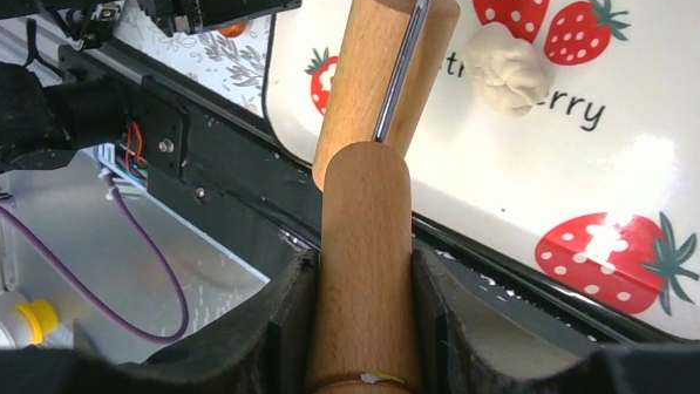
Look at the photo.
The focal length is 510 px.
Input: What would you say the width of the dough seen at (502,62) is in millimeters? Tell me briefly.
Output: Width-wise, the dough seen at (502,62) comes in at 54 millimetres.
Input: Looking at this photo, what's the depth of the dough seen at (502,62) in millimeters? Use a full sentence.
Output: Along the camera's viewing axis, the dough seen at (502,62) is 288 millimetres out.
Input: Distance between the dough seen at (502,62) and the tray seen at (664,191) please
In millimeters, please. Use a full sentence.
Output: A string stretched from the dough seen at (502,62) to the tray seen at (664,191) would measure 113 millimetres.
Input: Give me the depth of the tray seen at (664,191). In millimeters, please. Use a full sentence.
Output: The estimated depth of the tray seen at (664,191) from the camera is 274 millimetres.
